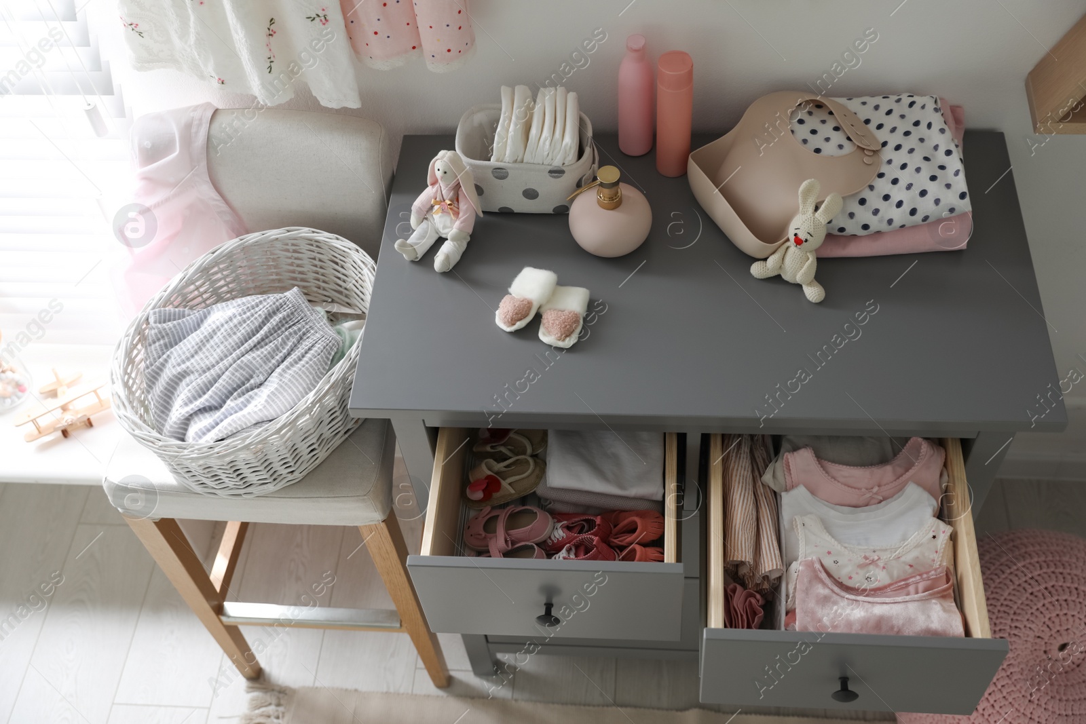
From the lens, the striped clothing in basket at (x=233, y=363) is about 174 cm away.
